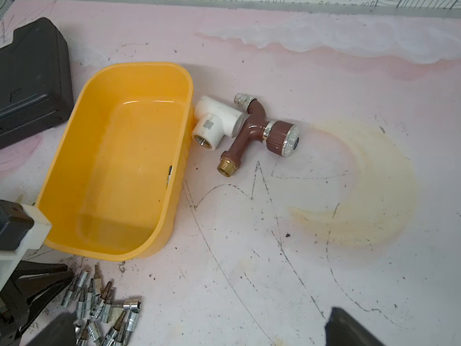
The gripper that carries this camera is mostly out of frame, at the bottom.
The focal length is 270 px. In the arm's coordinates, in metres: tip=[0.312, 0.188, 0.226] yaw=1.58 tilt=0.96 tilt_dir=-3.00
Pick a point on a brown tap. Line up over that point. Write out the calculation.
Brown tap: pixel (279, 134)
Where the gripper would land: (236, 324)
Error right in the image ≈ 0.064 m
Error up in the image ≈ 0.186 m
Image right, in the arm's axes = (cos(yaw), sin(yaw)) = (cos(1.58), sin(1.58)) = (-0.009, 1.000)
Image up, in the arm's axes = (-sin(yaw), cos(yaw)) = (-1.000, -0.009)
Move = error right × image right + error up × image up = 0.064 × (-0.009, 1.000) + 0.186 × (-1.000, -0.009) = (-0.187, 0.062) m
New position = tip + move = (0.312, 0.188) + (-0.187, 0.062) = (0.125, 0.250) m
Length of the move = √((-0.187)² + 0.062²) = 0.197 m
Lined up already (within 0.02 m)? 0.197 ≥ 0.02, so no
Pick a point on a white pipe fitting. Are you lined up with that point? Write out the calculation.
White pipe fitting: pixel (221, 121)
Where the gripper would land: (236, 324)
Error right in the image ≈ -0.005 m
Error up in the image ≈ 0.216 m
Image right, in the arm's axes = (cos(yaw), sin(yaw)) = (cos(1.58), sin(1.58)) = (-0.009, 1.000)
Image up, in the arm's axes = (-sin(yaw), cos(yaw)) = (-1.000, -0.009)
Move = error right × image right + error up × image up = -0.005 × (-0.009, 1.000) + 0.216 × (-1.000, -0.009) = (-0.216, -0.007) m
New position = tip + move = (0.312, 0.188) + (-0.216, -0.007) = (0.096, 0.181) m
Length of the move = √((-0.216)² + (-0.007)²) = 0.216 m
Lined up (within 0.02 m)? 0.216 ≥ 0.02, so no
